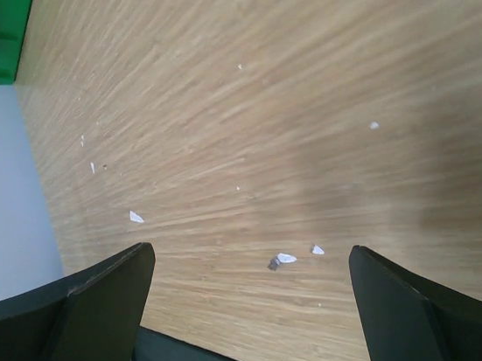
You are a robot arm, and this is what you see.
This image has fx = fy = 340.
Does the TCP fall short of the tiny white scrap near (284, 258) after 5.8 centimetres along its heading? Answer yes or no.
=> no
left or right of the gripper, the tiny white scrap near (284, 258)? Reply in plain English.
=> Compared with the jaws, the tiny white scrap near (284, 258) is off to the right.
